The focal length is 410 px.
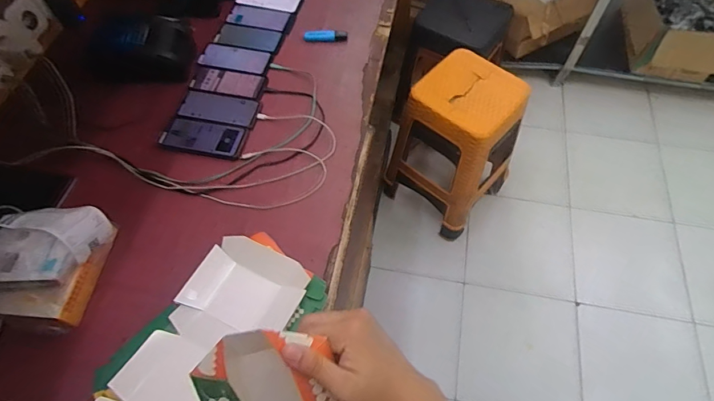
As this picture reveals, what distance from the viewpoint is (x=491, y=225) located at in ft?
5.667

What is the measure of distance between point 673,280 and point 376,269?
3.724 feet

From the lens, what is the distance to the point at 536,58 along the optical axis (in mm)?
1935

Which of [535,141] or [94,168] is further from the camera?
[535,141]

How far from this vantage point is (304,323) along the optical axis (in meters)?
0.340

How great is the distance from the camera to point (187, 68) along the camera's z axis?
3.296ft

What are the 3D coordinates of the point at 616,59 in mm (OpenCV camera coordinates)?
(1288, -701, 2027)

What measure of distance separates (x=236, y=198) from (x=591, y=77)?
1943mm

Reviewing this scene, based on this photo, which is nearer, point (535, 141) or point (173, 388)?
point (173, 388)

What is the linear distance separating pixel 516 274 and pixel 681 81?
121.6 centimetres

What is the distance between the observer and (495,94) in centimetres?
124.6

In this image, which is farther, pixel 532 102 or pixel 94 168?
pixel 532 102

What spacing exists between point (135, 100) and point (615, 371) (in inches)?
69.62

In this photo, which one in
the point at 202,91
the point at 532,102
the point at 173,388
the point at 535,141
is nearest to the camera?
the point at 173,388

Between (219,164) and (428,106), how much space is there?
25.39 inches

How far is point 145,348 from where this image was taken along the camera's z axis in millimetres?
628

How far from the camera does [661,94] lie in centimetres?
194.1

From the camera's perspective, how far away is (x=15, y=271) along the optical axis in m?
0.634

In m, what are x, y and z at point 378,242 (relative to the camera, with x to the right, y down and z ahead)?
(0.086, 0.168, 1.642)

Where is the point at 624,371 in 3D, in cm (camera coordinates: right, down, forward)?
(97.4, 62.1, 148.3)

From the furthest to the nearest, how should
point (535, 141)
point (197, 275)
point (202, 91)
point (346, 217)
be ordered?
point (535, 141), point (202, 91), point (346, 217), point (197, 275)

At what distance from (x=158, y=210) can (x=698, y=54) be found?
2.198m

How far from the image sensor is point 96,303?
0.728 metres
